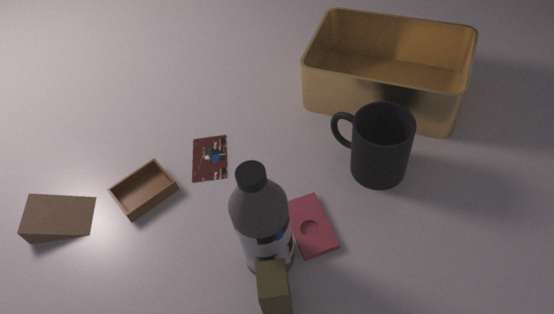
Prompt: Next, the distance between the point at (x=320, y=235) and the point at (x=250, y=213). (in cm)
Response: 15.8

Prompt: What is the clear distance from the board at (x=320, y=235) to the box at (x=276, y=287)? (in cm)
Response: 4.2

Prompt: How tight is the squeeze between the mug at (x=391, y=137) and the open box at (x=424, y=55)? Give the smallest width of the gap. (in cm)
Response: 4.0

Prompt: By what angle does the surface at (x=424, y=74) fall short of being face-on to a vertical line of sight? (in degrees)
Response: 0

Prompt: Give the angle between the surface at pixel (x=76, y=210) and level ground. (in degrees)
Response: 21

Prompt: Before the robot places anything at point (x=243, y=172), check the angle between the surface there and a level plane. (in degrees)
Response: 0

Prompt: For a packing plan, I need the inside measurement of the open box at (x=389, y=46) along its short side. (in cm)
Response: 15.3

